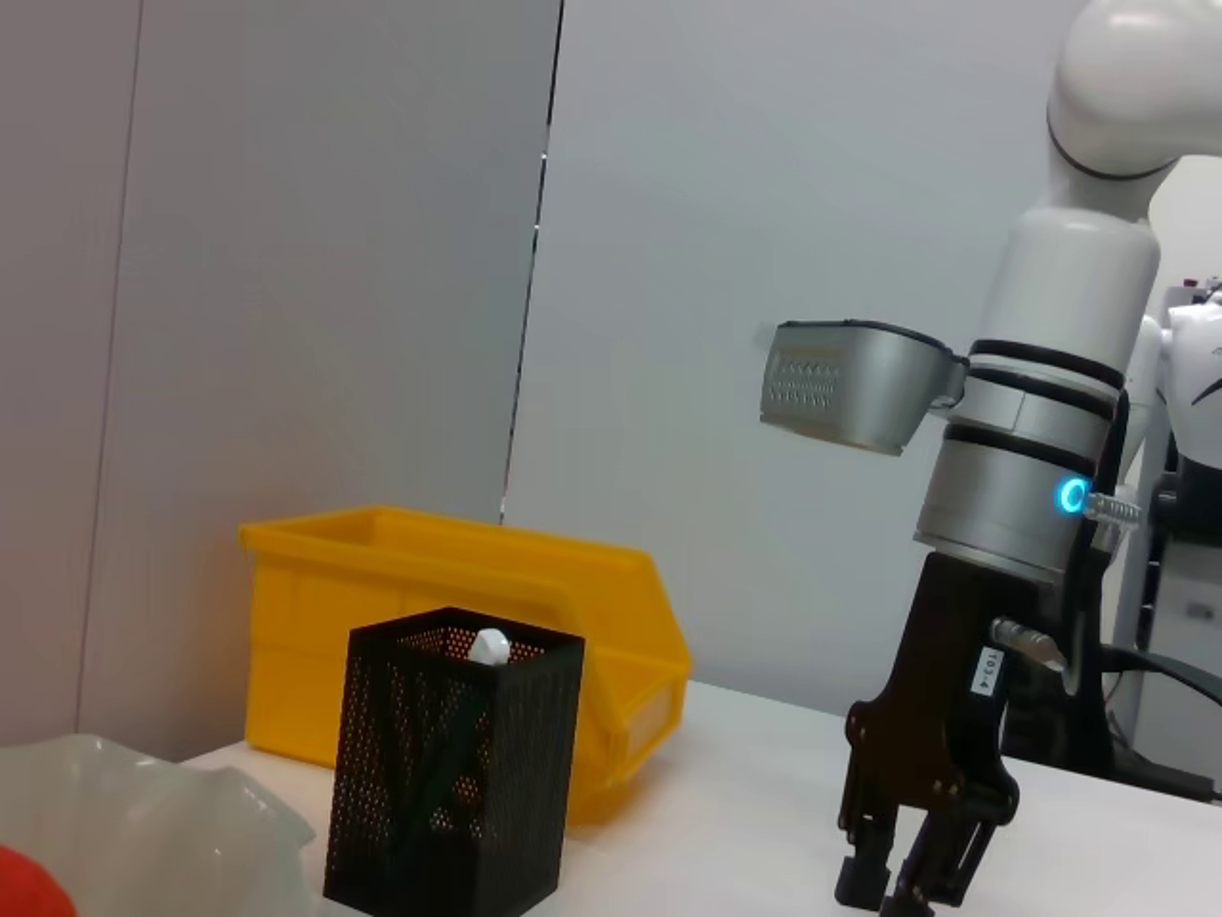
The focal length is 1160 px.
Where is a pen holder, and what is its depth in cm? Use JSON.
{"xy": [451, 782], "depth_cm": 44.1}
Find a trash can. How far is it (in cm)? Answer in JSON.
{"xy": [419, 575], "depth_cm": 56.7}
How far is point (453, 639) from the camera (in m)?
0.52
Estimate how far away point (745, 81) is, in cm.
86.5
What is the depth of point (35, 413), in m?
0.53
